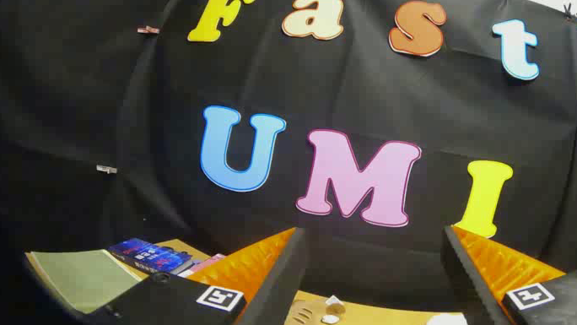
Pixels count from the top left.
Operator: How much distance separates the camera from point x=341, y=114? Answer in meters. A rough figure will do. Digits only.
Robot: 0.89
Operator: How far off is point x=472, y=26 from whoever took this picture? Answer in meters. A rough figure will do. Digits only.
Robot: 0.74
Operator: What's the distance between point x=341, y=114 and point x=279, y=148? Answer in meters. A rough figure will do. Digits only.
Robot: 0.25
